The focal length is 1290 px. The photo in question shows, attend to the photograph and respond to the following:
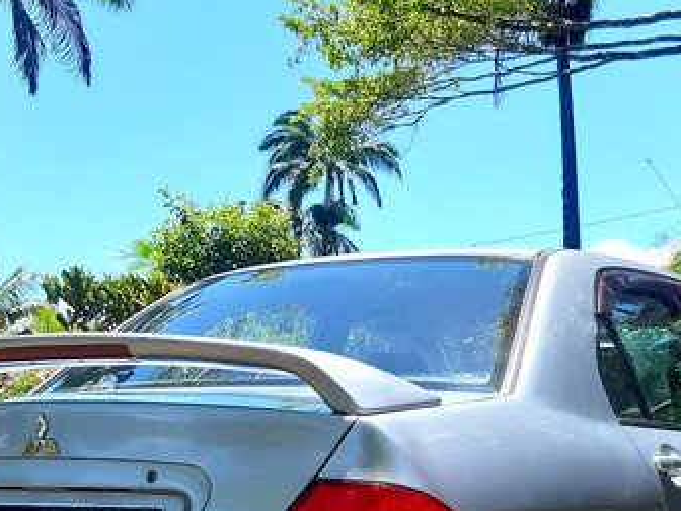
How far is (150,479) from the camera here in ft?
8.53

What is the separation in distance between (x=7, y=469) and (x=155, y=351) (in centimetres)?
41

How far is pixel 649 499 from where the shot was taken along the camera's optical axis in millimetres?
3078

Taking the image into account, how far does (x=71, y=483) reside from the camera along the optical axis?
268cm

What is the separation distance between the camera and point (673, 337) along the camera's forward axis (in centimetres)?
390

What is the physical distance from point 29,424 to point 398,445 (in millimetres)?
835

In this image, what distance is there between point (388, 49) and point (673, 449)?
27.2 feet

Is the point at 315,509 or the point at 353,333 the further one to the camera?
the point at 353,333

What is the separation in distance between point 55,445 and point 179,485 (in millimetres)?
328

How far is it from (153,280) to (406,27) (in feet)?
26.8

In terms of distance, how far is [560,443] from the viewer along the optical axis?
9.46 ft

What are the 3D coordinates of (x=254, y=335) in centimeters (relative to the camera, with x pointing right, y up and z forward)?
(-24, -23, 366)

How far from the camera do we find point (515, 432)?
278 cm

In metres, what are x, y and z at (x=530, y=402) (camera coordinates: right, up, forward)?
(0.43, -0.34, 2.93)

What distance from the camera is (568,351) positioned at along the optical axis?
319 centimetres

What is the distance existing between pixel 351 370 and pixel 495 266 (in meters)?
1.01

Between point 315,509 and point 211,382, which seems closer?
point 315,509

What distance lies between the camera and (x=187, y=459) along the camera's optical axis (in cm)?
258

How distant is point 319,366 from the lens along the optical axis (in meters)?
2.61

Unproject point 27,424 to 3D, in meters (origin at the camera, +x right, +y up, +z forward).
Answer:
(-0.68, -0.37, 2.79)
